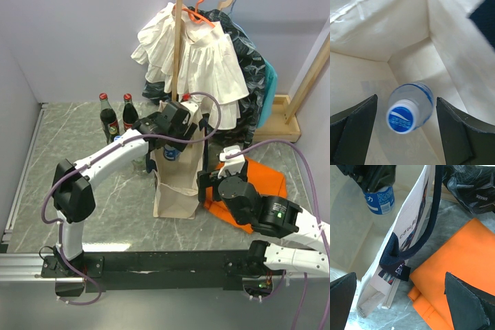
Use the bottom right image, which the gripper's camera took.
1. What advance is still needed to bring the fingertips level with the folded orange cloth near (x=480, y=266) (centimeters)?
14.1
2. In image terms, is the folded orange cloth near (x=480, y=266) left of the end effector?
No.
